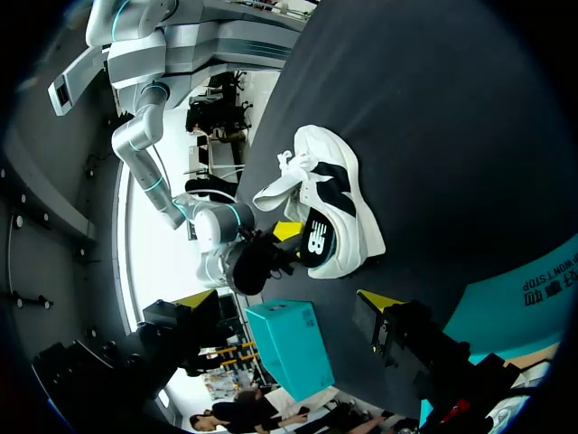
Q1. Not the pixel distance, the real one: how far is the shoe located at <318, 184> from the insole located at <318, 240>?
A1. about 8.2 cm

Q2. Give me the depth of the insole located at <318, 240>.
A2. about 26.7 cm

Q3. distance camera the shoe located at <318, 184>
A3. about 28.1 cm

